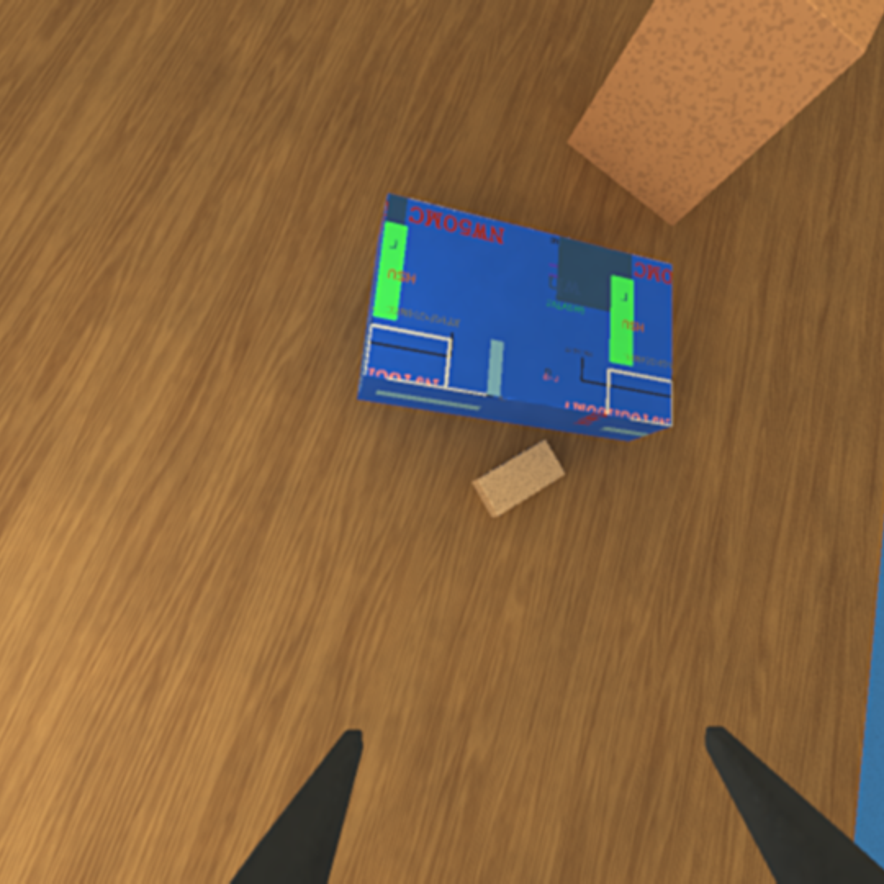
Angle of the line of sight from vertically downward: 17°
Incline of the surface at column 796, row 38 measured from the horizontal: 90°
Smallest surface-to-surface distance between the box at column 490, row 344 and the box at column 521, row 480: 1.3 centimeters
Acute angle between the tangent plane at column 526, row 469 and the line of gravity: 90°
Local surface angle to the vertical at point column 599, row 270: 90°
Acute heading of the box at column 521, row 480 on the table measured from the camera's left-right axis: 31°
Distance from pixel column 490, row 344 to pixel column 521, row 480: 11.0 centimeters
